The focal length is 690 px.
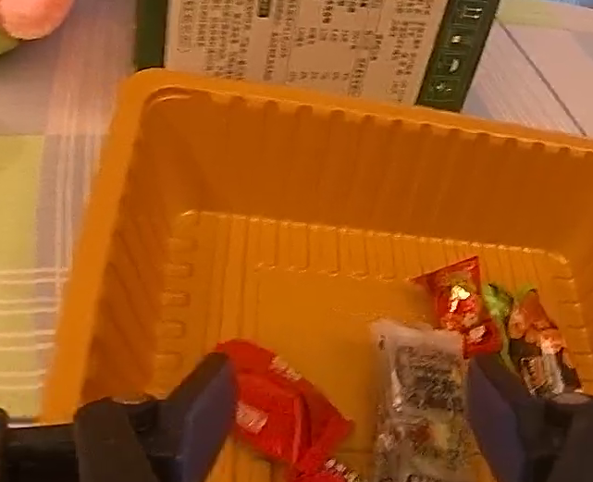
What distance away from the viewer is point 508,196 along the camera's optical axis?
1.143ft

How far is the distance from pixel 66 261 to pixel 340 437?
0.506ft

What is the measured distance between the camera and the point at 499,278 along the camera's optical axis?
355mm

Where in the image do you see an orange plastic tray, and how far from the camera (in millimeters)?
(373,116), 320 millimeters

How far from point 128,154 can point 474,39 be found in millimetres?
219

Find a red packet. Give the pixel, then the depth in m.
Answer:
[290,429], 0.253 m

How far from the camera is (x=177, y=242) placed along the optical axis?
333 mm

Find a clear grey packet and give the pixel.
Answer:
[421,419]

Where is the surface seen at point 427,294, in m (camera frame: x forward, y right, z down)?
(0.339, 0.065, 0.027)

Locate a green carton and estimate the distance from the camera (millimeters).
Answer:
(317, 22), 356 millimeters

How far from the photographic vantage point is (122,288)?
259 millimetres

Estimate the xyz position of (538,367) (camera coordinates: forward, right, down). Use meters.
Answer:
(0.296, 0.108, 0.058)

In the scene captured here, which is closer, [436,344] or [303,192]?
[436,344]

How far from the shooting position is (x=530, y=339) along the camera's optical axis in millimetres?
304

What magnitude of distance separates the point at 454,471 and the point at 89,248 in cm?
16.3

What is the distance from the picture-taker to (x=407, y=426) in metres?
0.265

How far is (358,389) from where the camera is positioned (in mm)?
299

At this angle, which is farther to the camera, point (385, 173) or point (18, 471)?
point (385, 173)

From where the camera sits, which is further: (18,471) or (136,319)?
(136,319)

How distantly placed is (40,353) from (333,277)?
5.65 inches

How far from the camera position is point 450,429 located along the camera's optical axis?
0.267 meters
